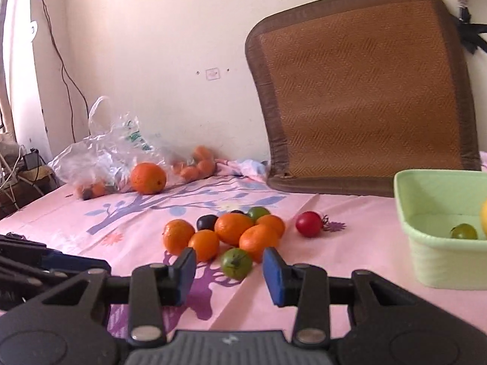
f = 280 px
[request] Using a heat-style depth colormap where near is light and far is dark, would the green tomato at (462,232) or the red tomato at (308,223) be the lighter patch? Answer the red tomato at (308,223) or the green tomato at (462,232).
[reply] The green tomato.
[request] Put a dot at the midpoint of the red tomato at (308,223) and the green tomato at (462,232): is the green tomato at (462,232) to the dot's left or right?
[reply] Right.
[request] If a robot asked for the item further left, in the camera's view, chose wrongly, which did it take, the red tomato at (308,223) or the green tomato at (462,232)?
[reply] The green tomato.
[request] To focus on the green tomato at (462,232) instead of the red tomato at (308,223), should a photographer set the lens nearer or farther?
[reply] Nearer.
